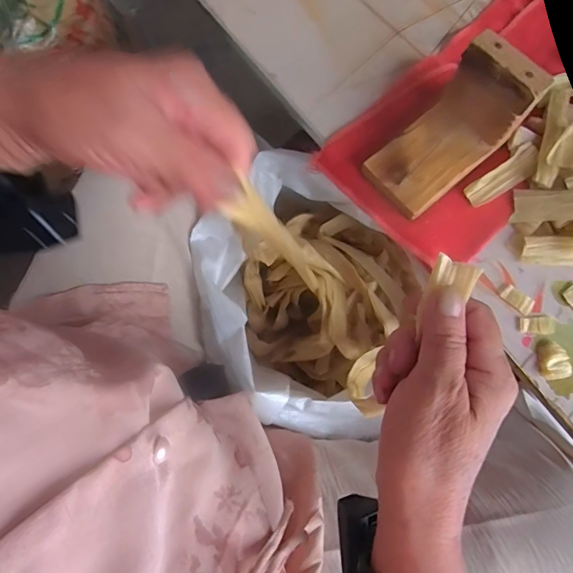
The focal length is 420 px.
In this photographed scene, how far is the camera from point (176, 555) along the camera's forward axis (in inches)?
6.72

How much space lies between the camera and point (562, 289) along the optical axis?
32.3cm

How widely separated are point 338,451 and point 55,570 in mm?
323

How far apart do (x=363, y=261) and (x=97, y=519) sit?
42.7 centimetres

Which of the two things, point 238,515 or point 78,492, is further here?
point 238,515

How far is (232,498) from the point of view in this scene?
21.3 centimetres

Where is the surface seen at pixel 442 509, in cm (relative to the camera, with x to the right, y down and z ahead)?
(7.4, 10.5, 19.6)

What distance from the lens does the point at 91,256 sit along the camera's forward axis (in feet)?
1.346

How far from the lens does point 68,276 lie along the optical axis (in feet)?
1.327

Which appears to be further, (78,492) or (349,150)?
(349,150)

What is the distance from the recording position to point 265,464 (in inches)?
13.26

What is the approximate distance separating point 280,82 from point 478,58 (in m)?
0.172

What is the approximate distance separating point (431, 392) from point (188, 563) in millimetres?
130

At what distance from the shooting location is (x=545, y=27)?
378 mm

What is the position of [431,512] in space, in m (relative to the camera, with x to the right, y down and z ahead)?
(0.068, 0.106, 0.196)

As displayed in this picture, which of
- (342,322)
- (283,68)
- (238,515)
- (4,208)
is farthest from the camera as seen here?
(342,322)

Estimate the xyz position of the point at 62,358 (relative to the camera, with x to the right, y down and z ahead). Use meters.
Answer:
(-0.102, 0.033, 0.189)

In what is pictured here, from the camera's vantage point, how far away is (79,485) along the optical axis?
0.152m

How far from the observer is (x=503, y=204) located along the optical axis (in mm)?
337

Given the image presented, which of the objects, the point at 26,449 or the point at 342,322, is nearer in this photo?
the point at 26,449

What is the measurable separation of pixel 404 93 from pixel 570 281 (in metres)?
0.207

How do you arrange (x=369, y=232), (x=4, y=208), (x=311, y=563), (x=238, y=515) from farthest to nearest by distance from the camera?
(x=369, y=232)
(x=311, y=563)
(x=4, y=208)
(x=238, y=515)

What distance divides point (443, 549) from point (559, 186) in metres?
0.281
